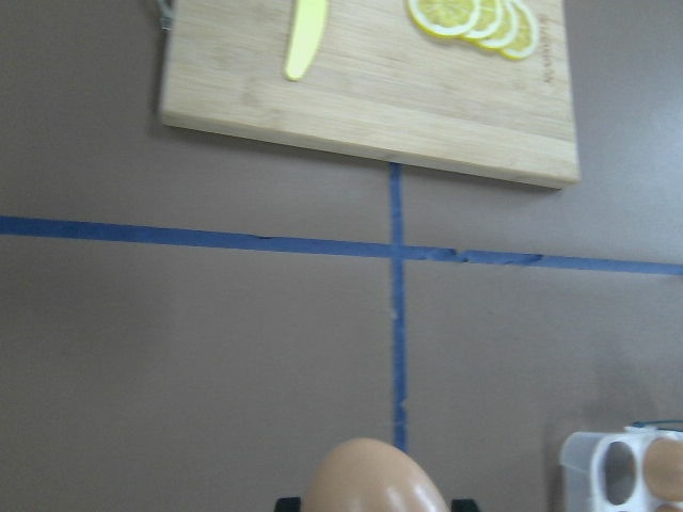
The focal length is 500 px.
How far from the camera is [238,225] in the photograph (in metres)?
0.312

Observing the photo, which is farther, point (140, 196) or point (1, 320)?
point (140, 196)

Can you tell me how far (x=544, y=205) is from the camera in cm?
41.5

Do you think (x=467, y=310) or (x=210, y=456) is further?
(x=467, y=310)

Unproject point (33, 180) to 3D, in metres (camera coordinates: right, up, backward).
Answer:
(-0.170, 0.043, -0.273)

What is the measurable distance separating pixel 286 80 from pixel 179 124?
76 mm

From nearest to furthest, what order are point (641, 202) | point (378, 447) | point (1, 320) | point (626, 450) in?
point (378, 447) < point (1, 320) < point (626, 450) < point (641, 202)

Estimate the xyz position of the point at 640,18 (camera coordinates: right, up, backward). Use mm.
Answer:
(317, 255, -523)

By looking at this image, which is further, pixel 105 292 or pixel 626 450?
pixel 626 450

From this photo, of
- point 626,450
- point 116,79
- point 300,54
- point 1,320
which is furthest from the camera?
point 626,450

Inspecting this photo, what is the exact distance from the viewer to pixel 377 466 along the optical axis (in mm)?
167

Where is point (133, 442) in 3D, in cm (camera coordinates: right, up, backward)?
(-11.1, -9.8, -26.6)

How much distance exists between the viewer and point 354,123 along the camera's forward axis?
0.342 meters

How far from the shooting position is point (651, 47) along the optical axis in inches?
20.48

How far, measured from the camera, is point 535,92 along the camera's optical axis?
418mm

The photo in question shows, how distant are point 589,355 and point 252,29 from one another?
35.5 cm

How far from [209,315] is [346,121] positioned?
158mm

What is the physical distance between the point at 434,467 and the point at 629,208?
302 millimetres

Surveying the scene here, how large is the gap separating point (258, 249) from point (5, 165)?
145 millimetres

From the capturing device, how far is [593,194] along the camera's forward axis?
1.447 ft

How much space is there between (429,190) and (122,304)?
8.87 inches

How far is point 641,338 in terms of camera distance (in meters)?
0.429

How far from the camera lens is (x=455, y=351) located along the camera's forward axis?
1.160 feet
